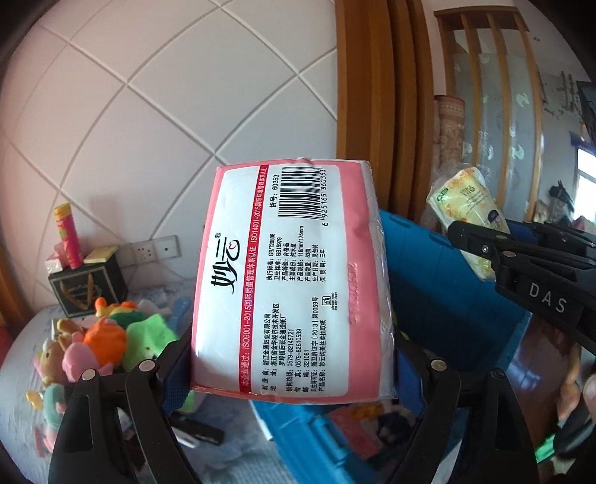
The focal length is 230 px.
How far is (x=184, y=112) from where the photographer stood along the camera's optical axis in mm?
595

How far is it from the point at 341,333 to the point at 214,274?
0.188 feet

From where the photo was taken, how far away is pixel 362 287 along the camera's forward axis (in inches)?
3.51

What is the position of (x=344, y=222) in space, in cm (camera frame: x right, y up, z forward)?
(2.2, 1.2, 10.0)

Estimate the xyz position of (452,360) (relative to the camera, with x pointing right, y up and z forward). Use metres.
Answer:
(0.350, -0.247, 0.377)

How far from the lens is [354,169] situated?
0.113 metres

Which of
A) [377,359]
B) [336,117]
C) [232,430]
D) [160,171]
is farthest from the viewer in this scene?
[336,117]

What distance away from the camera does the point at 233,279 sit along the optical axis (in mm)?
92

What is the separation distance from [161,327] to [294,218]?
0.390 metres

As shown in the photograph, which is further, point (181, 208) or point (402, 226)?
point (181, 208)

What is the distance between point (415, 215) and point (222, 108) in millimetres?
989

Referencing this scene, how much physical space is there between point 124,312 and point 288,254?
0.554m

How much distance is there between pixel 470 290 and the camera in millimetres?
354

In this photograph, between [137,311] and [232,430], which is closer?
[232,430]

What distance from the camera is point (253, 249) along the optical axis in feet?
0.317

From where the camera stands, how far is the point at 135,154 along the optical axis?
573 mm

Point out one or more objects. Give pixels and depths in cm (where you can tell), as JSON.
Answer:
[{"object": "red-yellow tube", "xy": [69, 235]}, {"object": "blue plastic crate", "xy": [440, 283], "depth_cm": 42.5}, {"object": "yellow packet", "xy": [466, 209]}, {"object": "large pink tissue pack", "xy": [294, 276], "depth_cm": 9.2}, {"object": "black box", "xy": [89, 287]}]

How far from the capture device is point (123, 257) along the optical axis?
0.672 m
